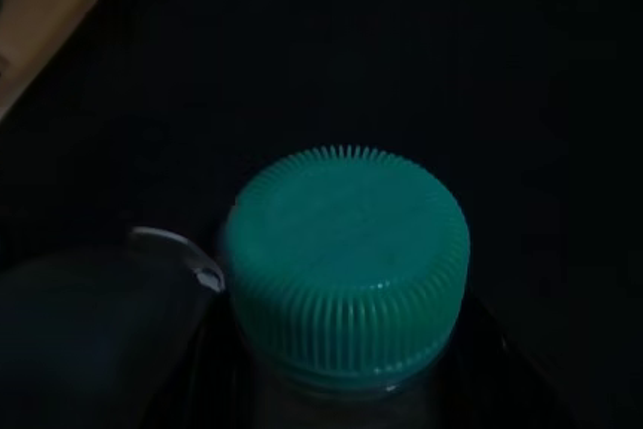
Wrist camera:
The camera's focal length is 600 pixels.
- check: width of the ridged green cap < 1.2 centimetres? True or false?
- False
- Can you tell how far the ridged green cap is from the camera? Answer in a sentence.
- From the lens, the ridged green cap is about 7.0 centimetres away.
